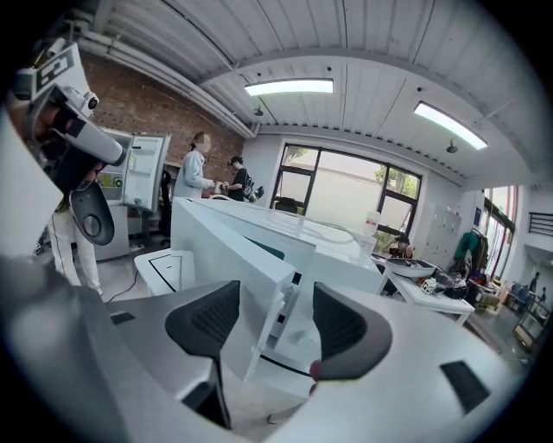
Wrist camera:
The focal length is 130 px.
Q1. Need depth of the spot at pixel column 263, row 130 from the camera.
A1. Close to 9.9 feet.

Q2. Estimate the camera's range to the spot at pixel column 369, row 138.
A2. Around 7.1 feet.

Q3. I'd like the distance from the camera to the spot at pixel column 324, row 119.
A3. 7.2 feet, roughly.

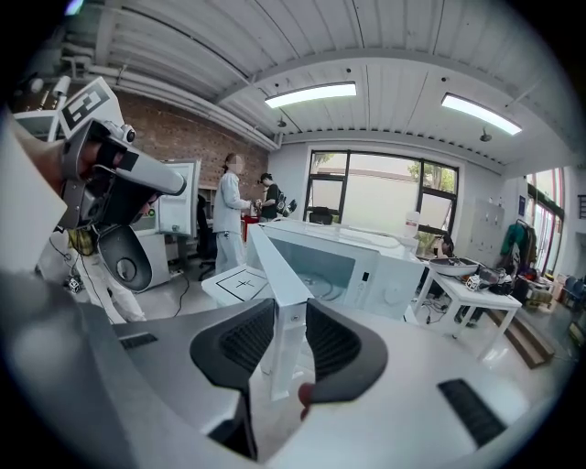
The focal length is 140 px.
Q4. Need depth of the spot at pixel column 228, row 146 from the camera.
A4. Close to 7.8 feet.

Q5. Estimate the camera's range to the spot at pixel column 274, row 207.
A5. Around 8.0 feet.

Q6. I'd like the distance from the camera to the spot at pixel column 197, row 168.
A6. 3.9 feet, roughly.

